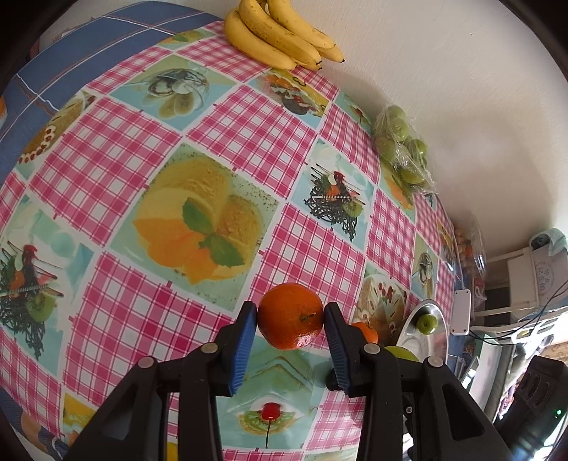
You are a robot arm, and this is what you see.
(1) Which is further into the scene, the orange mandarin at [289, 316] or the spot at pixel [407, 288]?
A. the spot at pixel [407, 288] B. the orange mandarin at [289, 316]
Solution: A. the spot at pixel [407, 288]
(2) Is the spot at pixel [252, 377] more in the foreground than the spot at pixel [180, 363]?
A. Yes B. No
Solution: B. No
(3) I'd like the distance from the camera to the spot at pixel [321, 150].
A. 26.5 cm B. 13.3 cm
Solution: A. 26.5 cm
